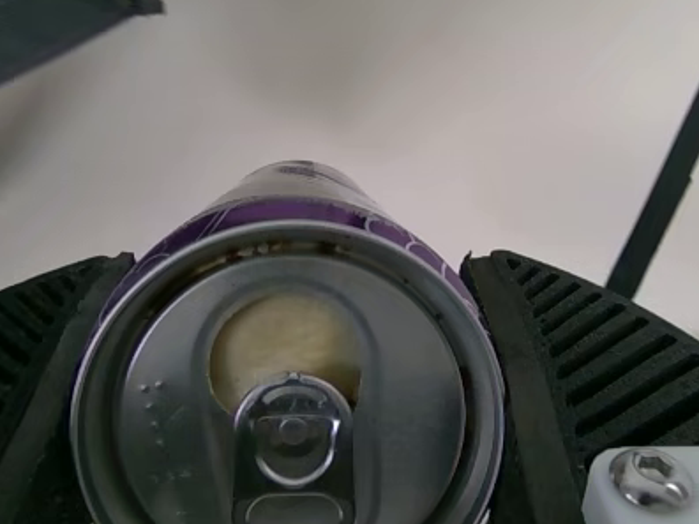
Query: closer one? point (387, 237) / point (639, 276)
Result: Point (387, 237) is closer to the camera.
Query: closer one? point (685, 454) / point (150, 385)
Result: Point (685, 454) is closer to the camera.
Query: How far do you reckon point (562, 401) is from point (685, 454)?
Result: Straight line: 1.7 cm.
Query: What's the distance from my viewpoint to point (205, 509)?
Result: Somewhere near 9.1 cm.
Query: Let me know whether point (562, 401) is farther from the camera than 3.9 cm.
Result: yep
Query: Find the depth of point (362, 470).
Result: Point (362, 470) sits about 9.2 cm away.
Query: Between point (205, 509) and point (362, 470), how far is it?
Result: I'd say 2.1 cm.
Query: How far is it from point (387, 237) over to point (150, 385)?
Result: 3.6 cm or so.
